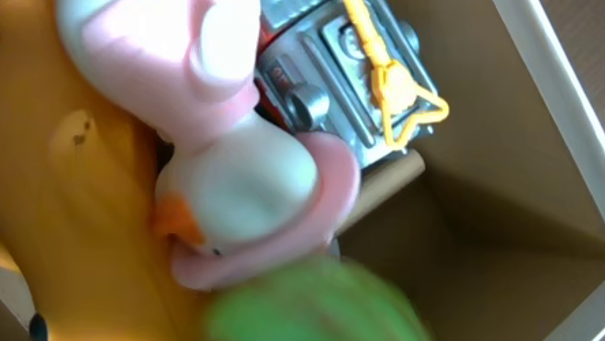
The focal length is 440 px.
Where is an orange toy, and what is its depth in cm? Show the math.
Position in the image: (45, 150)
Opposite edges: (3, 239), (148, 133)
Apparent span = √((148 − 3)² + (239 − 133)²) = 180 px
Actual span ≈ 5.0 cm
Depth = focal length × actual span / apparent span = 440 × 5.0 / 180 = 12.2 cm
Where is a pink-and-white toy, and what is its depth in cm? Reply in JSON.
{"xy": [258, 184], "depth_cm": 12.3}
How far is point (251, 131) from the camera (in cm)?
12.5
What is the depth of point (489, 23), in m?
0.135
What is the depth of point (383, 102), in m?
0.138
